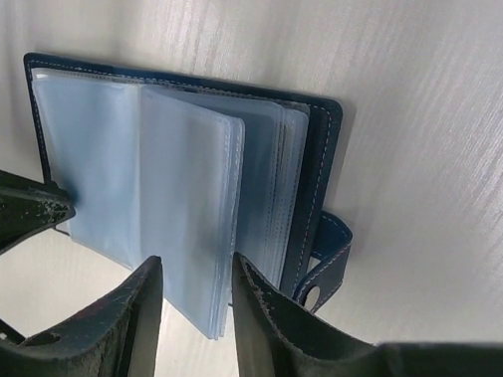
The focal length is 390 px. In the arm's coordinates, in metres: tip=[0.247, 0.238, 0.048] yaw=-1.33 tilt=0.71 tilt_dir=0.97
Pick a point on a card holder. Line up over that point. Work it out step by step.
Card holder: pixel (212, 167)
Where the gripper would land: (212, 250)
Offset right in the picture ≈ -0.002 m
Offset up in the picture ≈ 0.034 m
Picture right, in the arm's axes = (cos(yaw), sin(yaw)) = (cos(-1.33), sin(-1.33)) = (0.238, -0.971)
Picture up, in the arm's axes = (-sin(yaw), cos(yaw)) = (0.971, 0.238)
Move = offset right × picture right + offset up × picture up = -0.002 × (0.238, -0.971) + 0.034 × (0.971, 0.238) = (0.033, 0.010) m
New position = tip + move = (0.247, 0.238) + (0.033, 0.010) = (0.280, 0.248) m
Length of the move = √(0.033² + 0.010²) = 0.034 m
Lined up before the move (within 0.02 m)? 0.034 ≥ 0.02, so no
